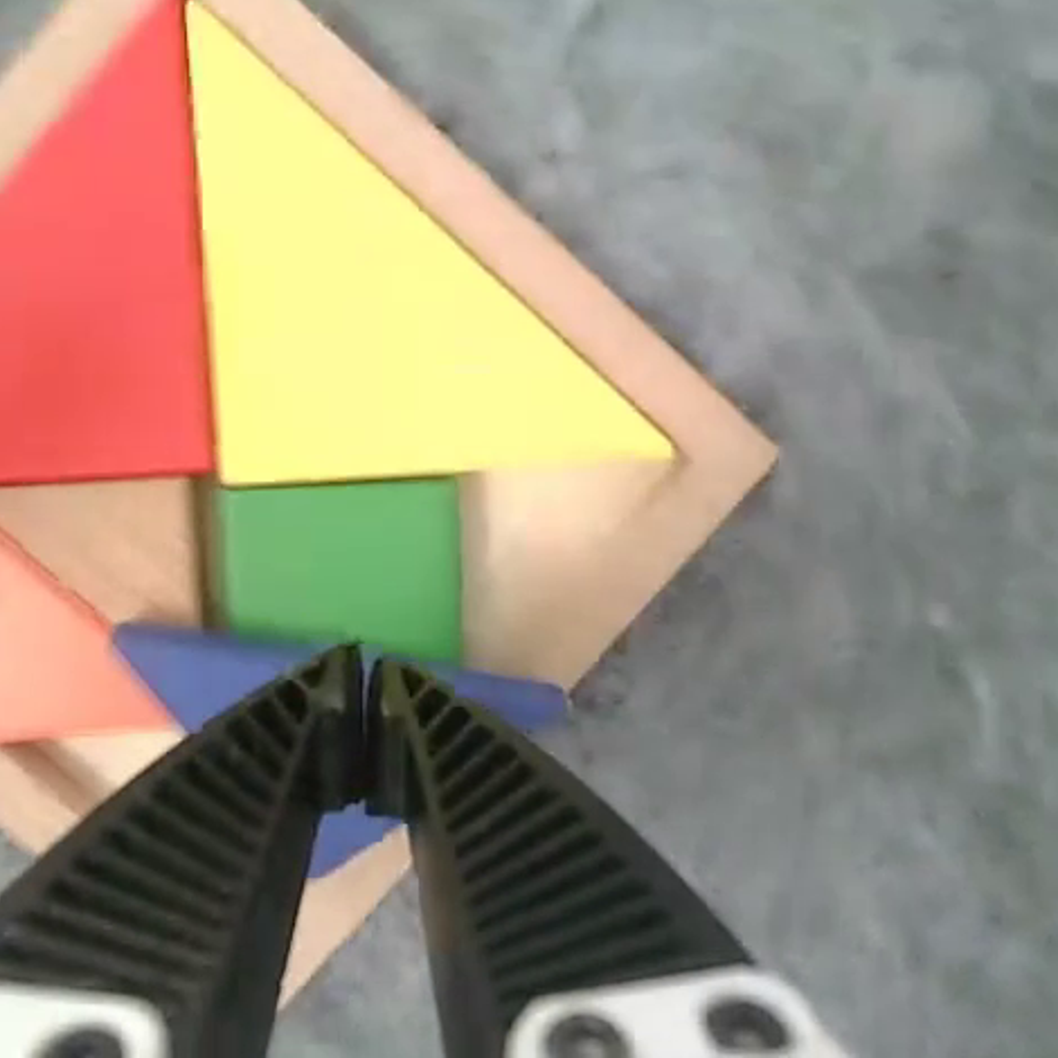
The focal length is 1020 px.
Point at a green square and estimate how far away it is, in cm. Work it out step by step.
Location: (334, 568)
Edges: (214, 569), (460, 569)
Size in pixels = 460 - 214 = 246 px
Actual size ~ 3.8 cm
Depth = focal length * actual size / size in pixels = 1020 * 3.8 / 246 = 15.8 cm
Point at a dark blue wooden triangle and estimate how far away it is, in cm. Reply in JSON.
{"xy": [183, 656], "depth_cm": 15.1}
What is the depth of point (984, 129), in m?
0.157
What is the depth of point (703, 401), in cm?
15.3
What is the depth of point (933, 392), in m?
0.162
